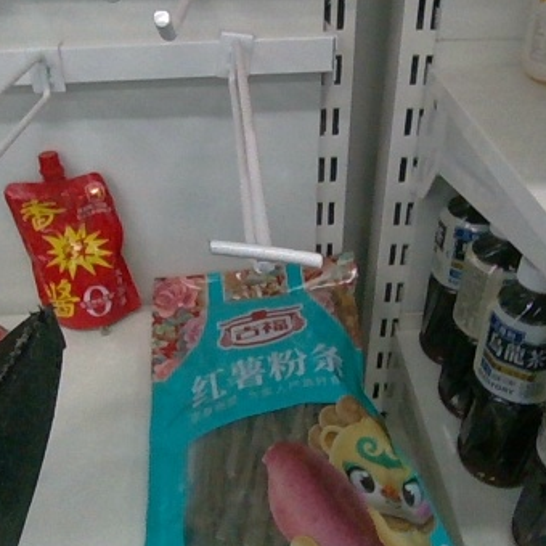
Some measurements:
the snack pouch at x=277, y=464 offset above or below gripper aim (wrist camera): 0.309 m down
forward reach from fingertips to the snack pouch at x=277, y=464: 0.207 m
